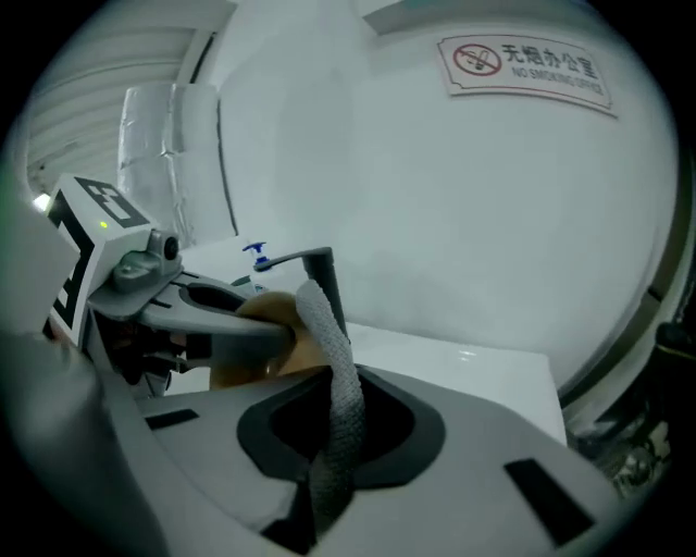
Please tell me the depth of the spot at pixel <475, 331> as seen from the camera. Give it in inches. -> Roughly 8.8 in.
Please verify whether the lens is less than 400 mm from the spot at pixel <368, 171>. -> yes
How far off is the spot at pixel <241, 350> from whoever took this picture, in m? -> Its depth is about 0.090 m.
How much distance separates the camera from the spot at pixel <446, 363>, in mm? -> 212 mm, roughly.
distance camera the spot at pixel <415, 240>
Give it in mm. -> 235 mm from the camera.
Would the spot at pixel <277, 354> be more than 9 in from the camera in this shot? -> no
